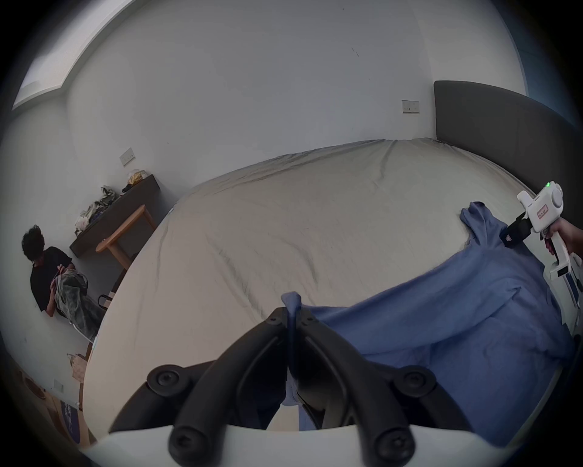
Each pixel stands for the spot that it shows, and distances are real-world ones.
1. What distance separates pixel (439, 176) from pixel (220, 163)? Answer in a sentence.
Pixel (439, 176) and pixel (220, 163) sit about 123 centimetres from each other.
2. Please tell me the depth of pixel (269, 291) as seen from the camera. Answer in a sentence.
Pixel (269, 291) lies at roughly 31 centimetres from the camera.
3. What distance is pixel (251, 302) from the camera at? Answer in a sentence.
Pixel (251, 302) has a depth from the camera of 30 centimetres.
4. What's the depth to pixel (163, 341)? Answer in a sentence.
From the lens, pixel (163, 341) is about 25 centimetres away.
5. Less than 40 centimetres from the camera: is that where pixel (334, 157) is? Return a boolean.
false
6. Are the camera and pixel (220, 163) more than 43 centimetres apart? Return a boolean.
true
